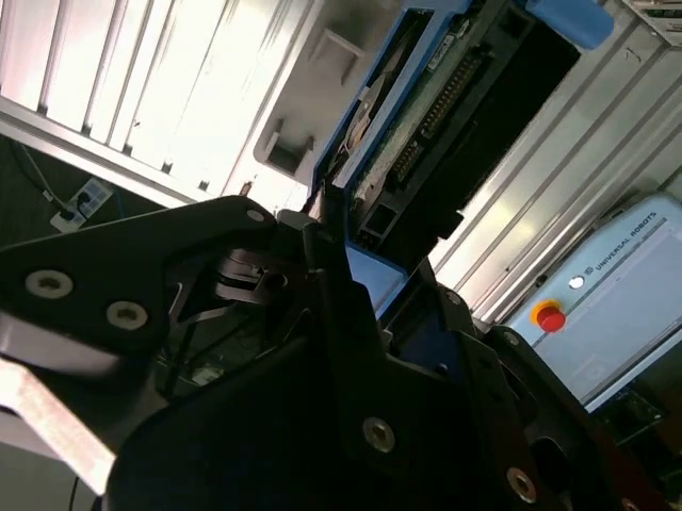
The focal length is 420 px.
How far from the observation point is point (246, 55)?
0.376 metres

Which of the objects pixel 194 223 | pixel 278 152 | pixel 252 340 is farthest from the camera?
pixel 252 340

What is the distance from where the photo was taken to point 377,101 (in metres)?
0.165

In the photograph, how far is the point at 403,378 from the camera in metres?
0.086

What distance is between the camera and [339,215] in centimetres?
13.2

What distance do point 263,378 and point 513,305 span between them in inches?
20.64

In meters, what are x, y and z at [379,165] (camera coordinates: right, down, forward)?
(0.013, -0.028, 0.136)

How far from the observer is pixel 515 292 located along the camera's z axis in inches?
20.81

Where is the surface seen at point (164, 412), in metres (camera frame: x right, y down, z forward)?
(-0.026, 0.024, 0.063)

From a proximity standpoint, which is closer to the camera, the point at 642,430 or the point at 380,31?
the point at 380,31

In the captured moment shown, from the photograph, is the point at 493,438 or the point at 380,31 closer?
the point at 493,438

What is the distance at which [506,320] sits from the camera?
0.522 meters

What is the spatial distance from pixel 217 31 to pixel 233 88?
0.160 feet

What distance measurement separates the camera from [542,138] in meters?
0.429

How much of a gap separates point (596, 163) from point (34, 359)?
51.1cm

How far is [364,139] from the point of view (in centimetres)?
15.6

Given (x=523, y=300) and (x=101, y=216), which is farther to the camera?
(x=101, y=216)

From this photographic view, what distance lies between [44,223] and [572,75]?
146.8 centimetres

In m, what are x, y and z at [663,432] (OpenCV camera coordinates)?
(1.411, 0.787, 1.818)

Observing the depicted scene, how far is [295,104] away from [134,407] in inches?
14.26

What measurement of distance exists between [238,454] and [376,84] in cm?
15.9

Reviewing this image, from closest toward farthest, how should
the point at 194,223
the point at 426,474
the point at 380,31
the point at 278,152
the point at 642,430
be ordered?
the point at 426,474 < the point at 194,223 < the point at 380,31 < the point at 278,152 < the point at 642,430

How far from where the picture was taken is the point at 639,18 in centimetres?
37.4
